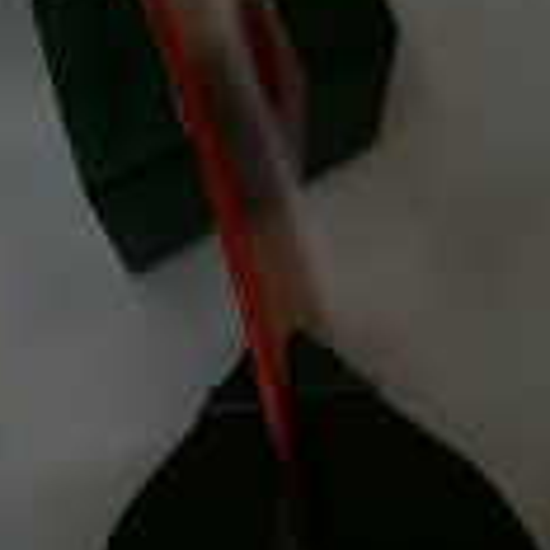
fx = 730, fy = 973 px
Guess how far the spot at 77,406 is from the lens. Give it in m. 0.150m
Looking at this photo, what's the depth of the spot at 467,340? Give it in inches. 6.0in
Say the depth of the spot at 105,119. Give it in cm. 12.4cm
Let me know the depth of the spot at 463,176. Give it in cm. 16.0cm
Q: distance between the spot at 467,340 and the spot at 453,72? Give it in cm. 4.7cm
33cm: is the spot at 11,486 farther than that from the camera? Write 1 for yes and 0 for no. 0
